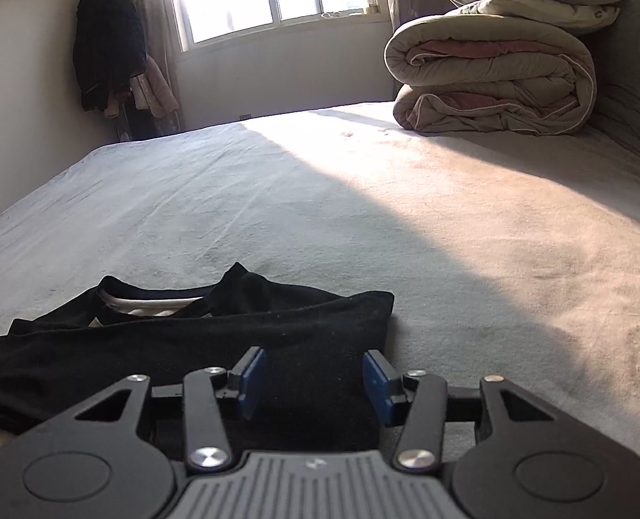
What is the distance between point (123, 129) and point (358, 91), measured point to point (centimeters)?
168.4 centimeters

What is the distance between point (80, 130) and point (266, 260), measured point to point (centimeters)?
242.2 centimeters

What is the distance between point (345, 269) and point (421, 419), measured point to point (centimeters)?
24.8 centimeters

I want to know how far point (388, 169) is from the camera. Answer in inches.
20.6 inches

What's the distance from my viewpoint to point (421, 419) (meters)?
0.069 meters

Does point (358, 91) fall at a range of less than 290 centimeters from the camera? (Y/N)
Y

